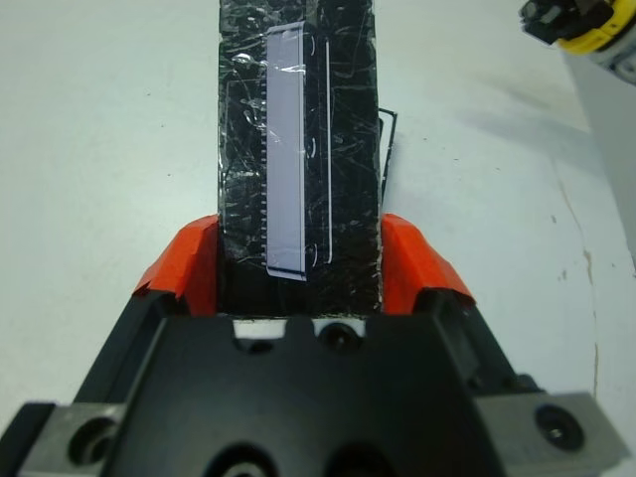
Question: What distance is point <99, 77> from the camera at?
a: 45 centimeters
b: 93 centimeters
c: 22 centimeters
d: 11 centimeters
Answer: c

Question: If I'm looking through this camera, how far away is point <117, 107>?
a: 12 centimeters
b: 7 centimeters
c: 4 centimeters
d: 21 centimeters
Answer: d

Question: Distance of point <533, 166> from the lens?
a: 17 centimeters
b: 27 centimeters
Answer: b

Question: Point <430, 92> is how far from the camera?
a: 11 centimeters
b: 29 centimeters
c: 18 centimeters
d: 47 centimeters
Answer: b

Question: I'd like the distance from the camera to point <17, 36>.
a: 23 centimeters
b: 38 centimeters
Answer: a

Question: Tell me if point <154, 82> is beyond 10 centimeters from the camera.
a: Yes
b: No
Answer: a

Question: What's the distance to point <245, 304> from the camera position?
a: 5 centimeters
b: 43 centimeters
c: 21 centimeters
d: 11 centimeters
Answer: d

